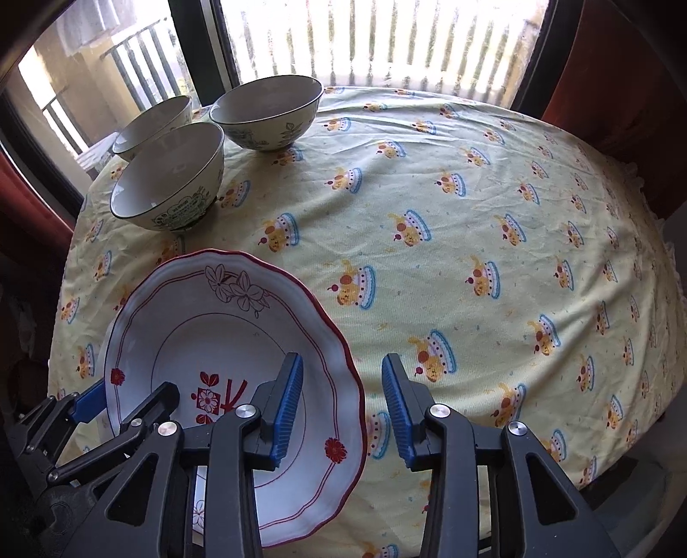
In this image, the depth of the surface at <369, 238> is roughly 22.3 centimetres.
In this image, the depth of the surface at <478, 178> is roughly 25.5 centimetres.
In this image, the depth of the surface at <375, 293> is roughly 20.4 centimetres.
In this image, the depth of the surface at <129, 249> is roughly 22.3 centimetres.
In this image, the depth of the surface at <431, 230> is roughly 22.6 centimetres.
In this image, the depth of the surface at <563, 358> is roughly 17.7 centimetres.
